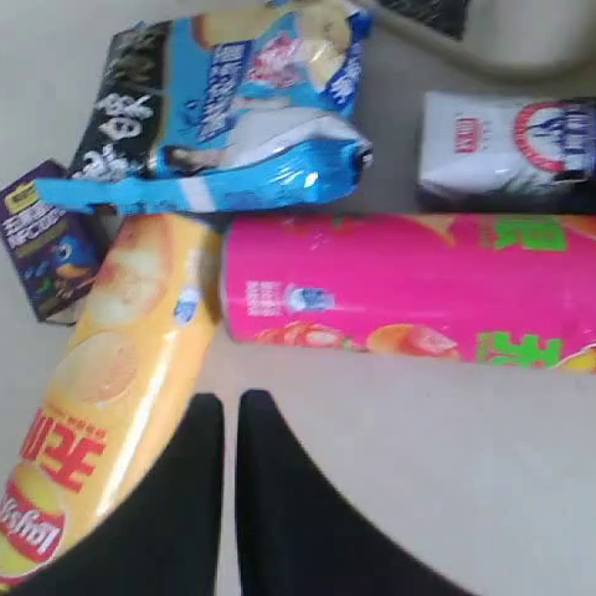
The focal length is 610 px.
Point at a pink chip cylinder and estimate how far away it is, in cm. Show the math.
Pixel: (421, 293)
Edges: (426, 356), (427, 216)
Apparent span = √((427 − 426)² + (356 − 216)²) = 140 px
Physical span ≈ 6.4 cm
Depth = focal length × physical span / apparent span = 610 × 6.4 / 140 = 27.9 cm
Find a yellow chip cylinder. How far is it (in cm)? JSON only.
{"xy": [106, 410], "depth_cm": 29.1}
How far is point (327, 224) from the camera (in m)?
0.29
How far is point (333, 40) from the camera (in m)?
0.32
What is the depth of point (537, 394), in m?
0.29
